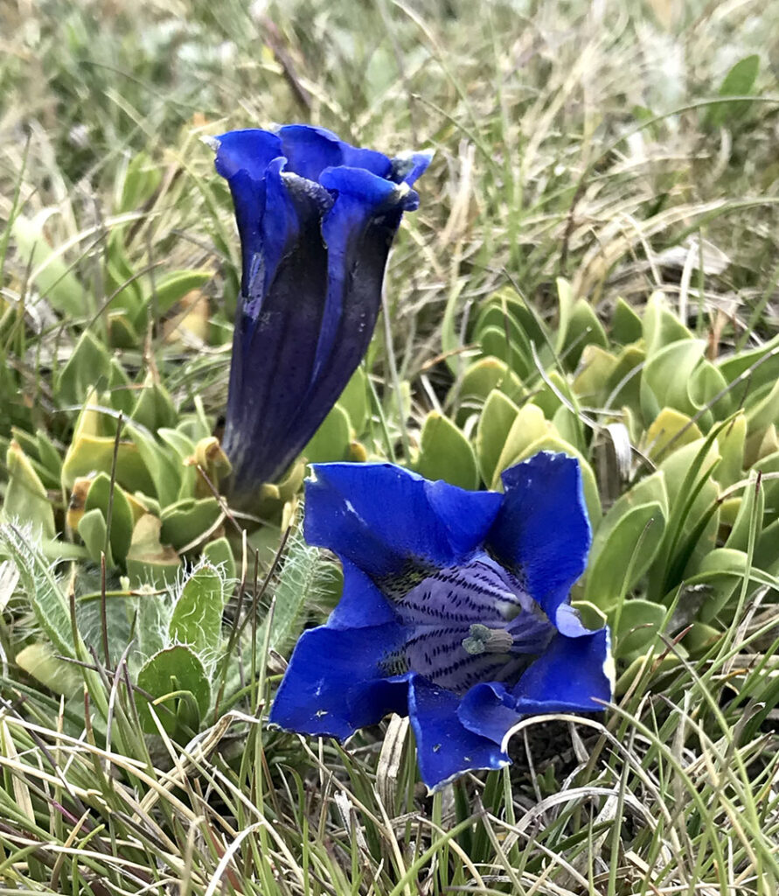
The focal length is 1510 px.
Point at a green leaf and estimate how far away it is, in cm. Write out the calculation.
Pixel: (688, 509)
Endpoints: (659, 598), (709, 434)
Span in pixels = √((709 − 659)² + (598 − 434)²) = 171 px
True span ≈ 2.5 cm
Distance from the camera = focal length × true span ÷ span in pixels = 1510 × 2.5 ÷ 171 = 22.1 cm
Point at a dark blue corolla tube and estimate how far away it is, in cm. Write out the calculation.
Pixel: (302, 281)
Endpoints: (249, 495), (330, 133)
Span in pixels = √((330 − 249)² + (495 − 133)²) = 371 px
True span ≈ 5.1 cm
Distance from the camera = focal length × true span ÷ span in pixels = 1510 × 5.1 ÷ 371 = 20.8 cm
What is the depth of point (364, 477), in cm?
17.0
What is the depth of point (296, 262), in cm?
20.5
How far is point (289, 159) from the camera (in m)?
0.20
